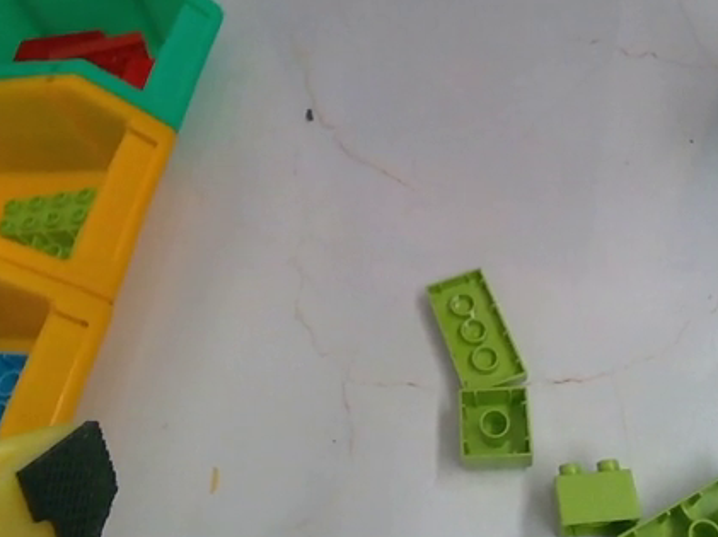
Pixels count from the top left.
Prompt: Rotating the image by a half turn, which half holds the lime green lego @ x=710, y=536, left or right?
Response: left

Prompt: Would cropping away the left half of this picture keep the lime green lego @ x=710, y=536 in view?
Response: yes

